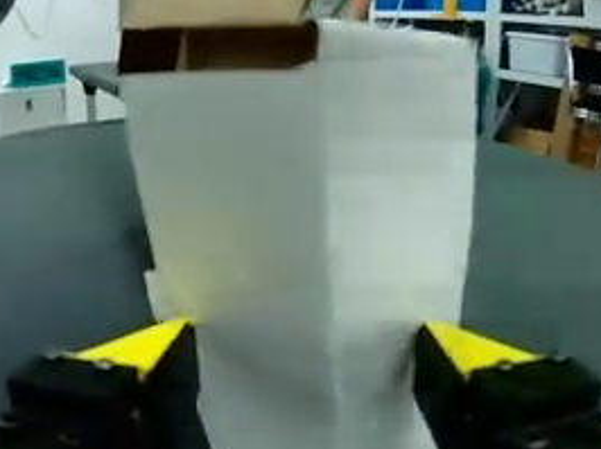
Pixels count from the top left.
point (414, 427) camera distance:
0.14 m.
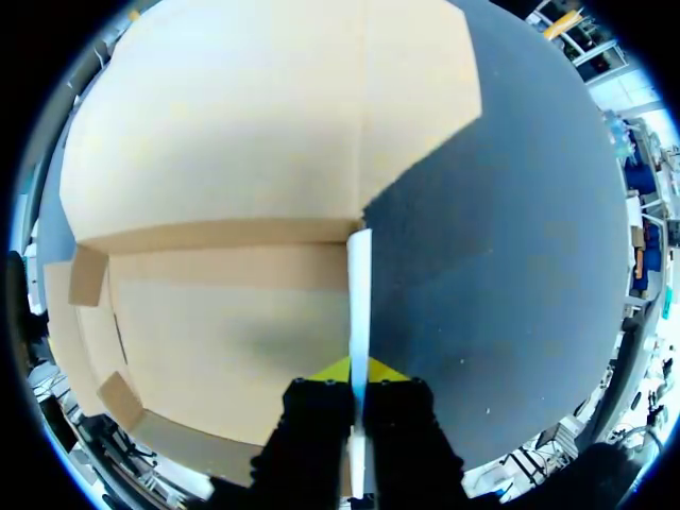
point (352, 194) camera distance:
0.10 m.
